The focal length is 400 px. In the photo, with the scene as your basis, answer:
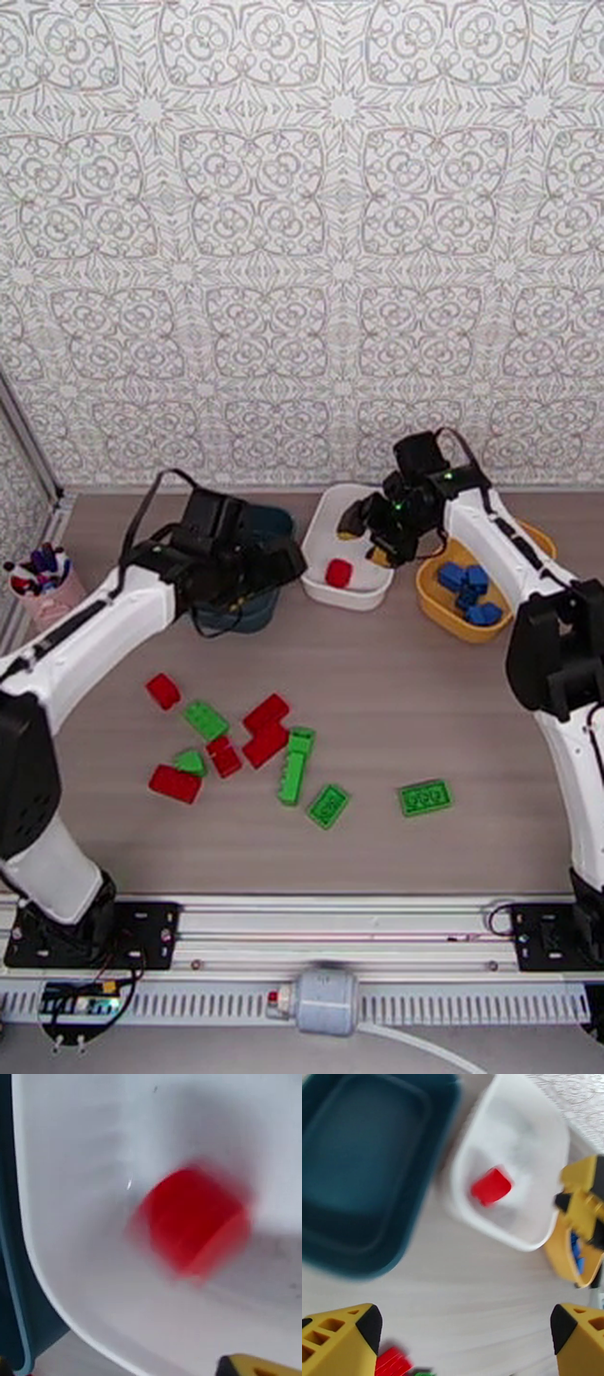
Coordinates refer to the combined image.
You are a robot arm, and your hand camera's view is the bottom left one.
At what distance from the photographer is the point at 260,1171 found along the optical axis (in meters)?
0.168

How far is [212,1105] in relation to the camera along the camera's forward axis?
170mm

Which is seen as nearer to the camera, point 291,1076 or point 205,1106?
point 291,1076

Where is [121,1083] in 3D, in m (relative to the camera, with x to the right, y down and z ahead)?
(-0.014, -0.068, 0.187)

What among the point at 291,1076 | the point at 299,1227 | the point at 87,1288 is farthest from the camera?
the point at 87,1288

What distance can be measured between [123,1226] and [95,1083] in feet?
0.249

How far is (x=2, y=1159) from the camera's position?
18.0cm

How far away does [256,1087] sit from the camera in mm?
154

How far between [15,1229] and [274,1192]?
0.127 meters

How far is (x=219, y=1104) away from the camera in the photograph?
0.168m

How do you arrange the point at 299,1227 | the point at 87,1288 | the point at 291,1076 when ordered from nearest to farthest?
the point at 291,1076
the point at 299,1227
the point at 87,1288

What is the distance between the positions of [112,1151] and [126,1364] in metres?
0.103

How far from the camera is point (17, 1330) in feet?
0.977

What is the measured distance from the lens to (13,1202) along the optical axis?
0.193 meters

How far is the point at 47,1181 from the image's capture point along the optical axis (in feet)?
0.570

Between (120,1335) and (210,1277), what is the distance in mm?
55

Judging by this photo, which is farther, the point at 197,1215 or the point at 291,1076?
the point at 197,1215

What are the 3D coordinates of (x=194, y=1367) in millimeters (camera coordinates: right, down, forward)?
(19, 60, 161)

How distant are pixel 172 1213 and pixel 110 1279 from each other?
0.162ft

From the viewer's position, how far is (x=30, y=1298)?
0.219m

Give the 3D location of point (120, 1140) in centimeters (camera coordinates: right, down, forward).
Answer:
(-1.5, -4.2, 19.9)

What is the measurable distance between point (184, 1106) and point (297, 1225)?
0.074m
